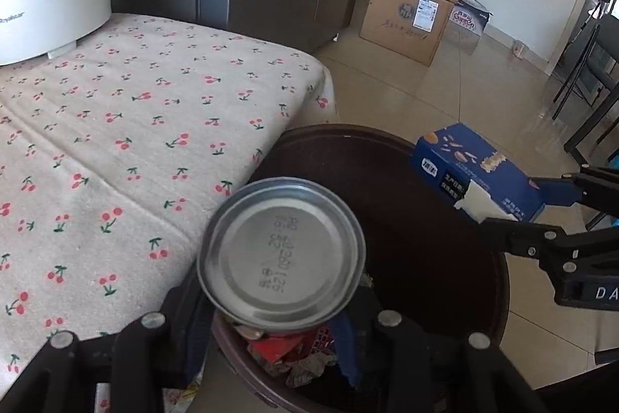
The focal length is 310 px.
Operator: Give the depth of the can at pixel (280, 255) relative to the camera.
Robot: 9.3 cm
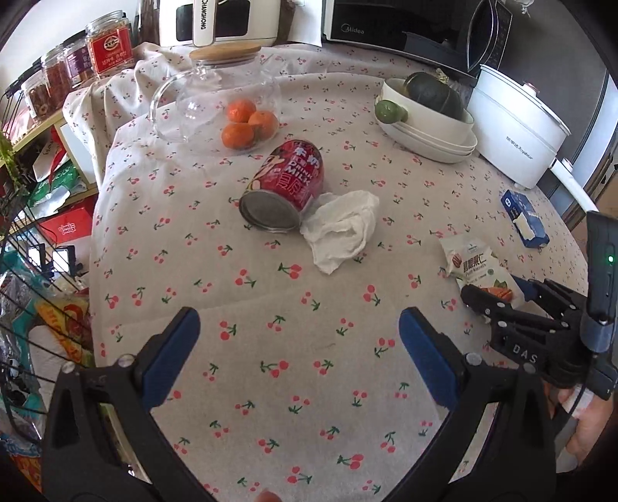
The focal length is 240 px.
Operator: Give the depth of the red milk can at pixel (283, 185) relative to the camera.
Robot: 16.7 cm
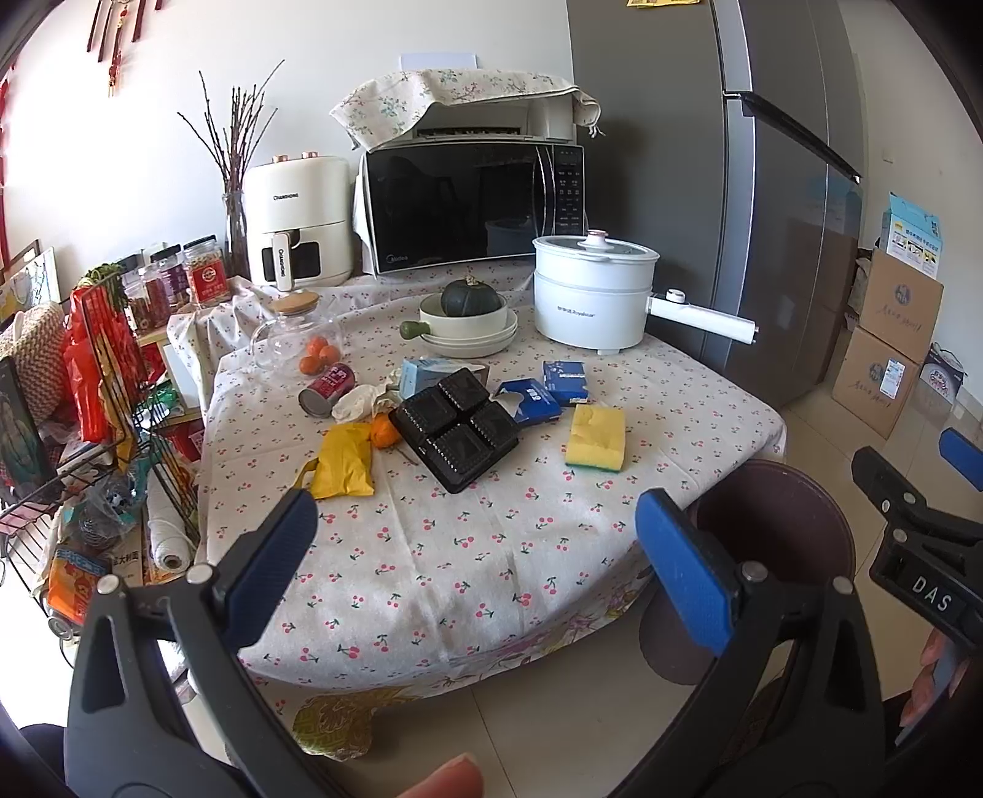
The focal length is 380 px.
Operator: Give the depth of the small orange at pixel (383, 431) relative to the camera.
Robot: 42.5 cm
